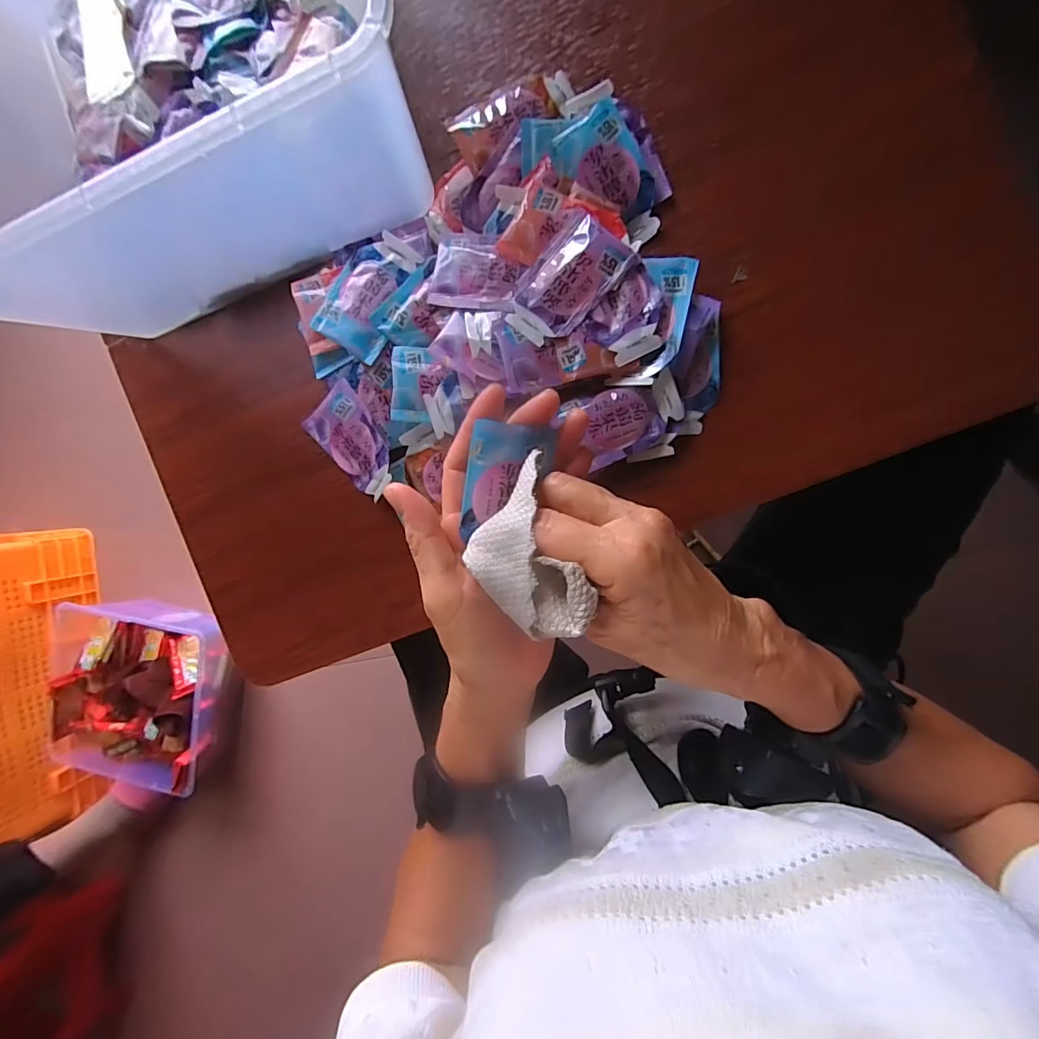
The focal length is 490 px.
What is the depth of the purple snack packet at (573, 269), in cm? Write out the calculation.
Edges: (610, 232), (521, 331)
True size ≈ 8.0 cm
Size in pixels = √((610 − 521)² + (331 − 232)²) = 133 px
Depth = focal length × true size / size in pixels = 490 × 8.0 / 133 = 29.5 cm
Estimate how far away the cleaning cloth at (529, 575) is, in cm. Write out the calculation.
Edges: (519, 473), (585, 631)
True size ≈ 7.8 cm
Size in pixels = √((585 − 519)² + (631 − 473)²) = 171 px
Depth = focal length × true size / size in pixels = 490 × 7.8 / 171 = 22.4 cm
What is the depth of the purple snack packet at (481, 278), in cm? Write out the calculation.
Edges: (429, 276), (520, 276)
True size ≈ 5.7 cm
Size in pixels = 520 − 429 = 91 px
Depth = focal length × true size / size in pixels = 490 × 5.7 / 91 = 30.7 cm
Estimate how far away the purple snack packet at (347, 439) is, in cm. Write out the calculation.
Edges: (321, 401), (391, 479)
True size ≈ 7.2 cm
Size in pixels = √((391 − 321)² + (479 − 401)²) = 105 px
Depth = focal length × true size / size in pixels = 490 × 7.2 / 105 = 33.6 cm
